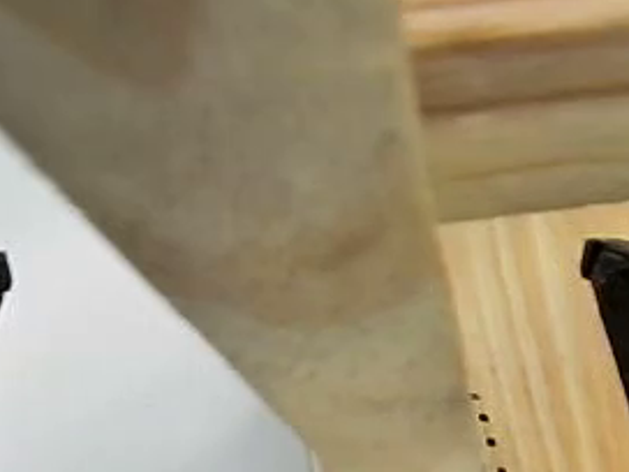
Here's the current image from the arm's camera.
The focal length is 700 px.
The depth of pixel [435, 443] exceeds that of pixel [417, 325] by 3 centimeters.
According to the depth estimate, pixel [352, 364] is 8 centimeters from the camera.
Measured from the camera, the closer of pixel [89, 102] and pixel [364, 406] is pixel [89, 102].
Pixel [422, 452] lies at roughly 10 centimeters from the camera.
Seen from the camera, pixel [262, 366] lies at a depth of 7 centimeters.
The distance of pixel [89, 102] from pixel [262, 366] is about 4 centimeters.
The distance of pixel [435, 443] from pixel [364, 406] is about 2 centimeters.
